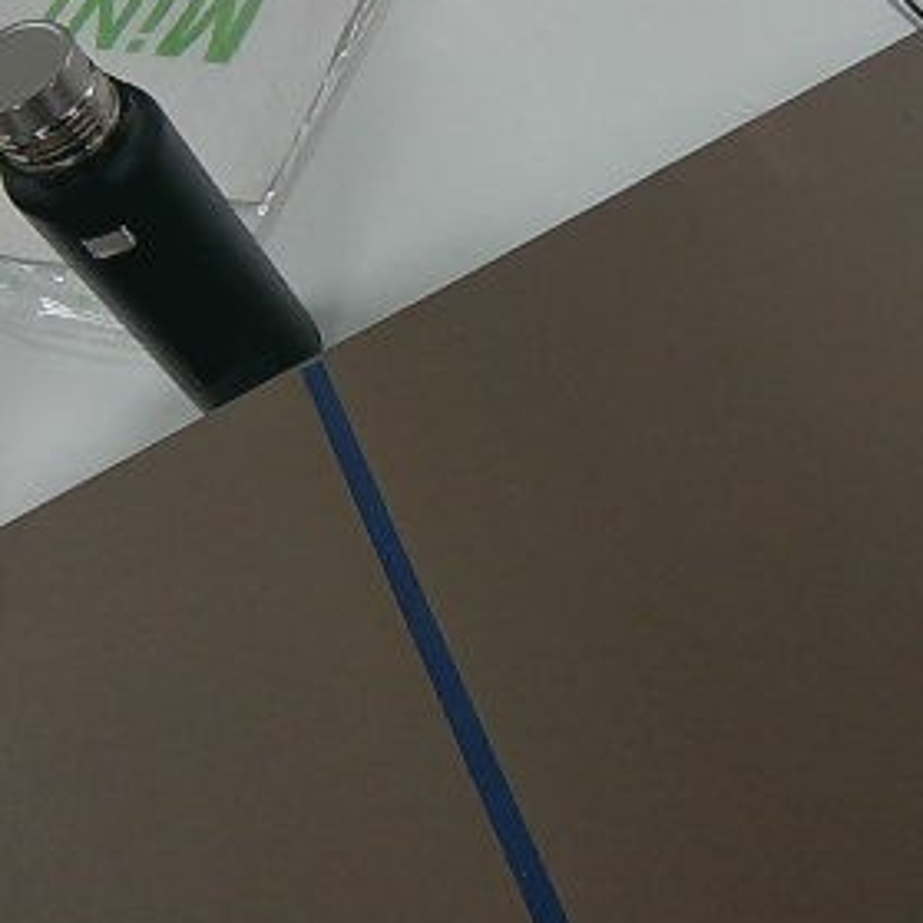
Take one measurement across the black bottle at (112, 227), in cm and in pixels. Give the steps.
Actual size ~ 6.8 cm
Edges: (65, 263), (200, 162)
Apparent size = sqrt((200 - 65)**2 + (263 - 162)**2) = 169 px
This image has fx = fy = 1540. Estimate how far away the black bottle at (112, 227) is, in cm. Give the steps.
Distance = focal length * actual size / apparent size = 1540 * 6.8 / 169 = 62.0 cm
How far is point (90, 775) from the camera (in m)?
0.557
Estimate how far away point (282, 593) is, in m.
0.582
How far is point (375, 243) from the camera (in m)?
0.808
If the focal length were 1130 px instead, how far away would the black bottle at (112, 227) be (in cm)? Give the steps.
Distance = focal length * actual size / apparent size = 1130 * 6.8 / 169 = 45.5 cm
